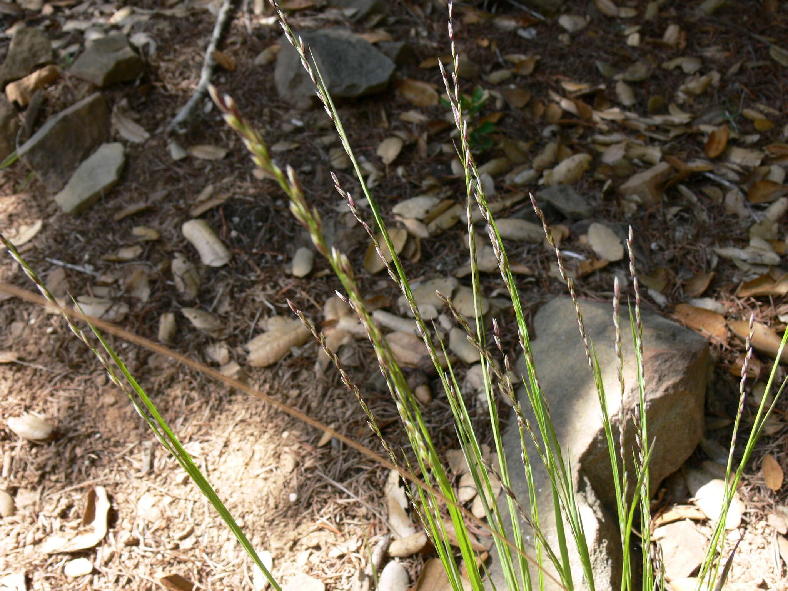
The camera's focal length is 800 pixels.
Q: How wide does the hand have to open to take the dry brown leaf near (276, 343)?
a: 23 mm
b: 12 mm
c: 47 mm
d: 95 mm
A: a
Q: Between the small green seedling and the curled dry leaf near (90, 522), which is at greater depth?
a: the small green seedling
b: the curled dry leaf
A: a
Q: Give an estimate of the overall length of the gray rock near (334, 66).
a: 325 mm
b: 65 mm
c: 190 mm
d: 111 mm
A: d
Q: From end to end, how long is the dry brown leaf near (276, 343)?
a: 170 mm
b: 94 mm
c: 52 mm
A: c
